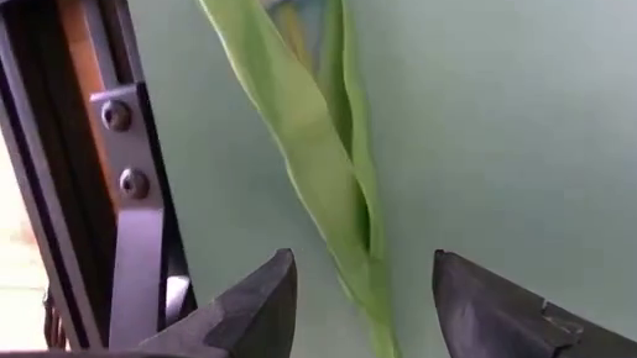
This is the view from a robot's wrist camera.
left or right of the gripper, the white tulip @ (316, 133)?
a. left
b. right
a. left
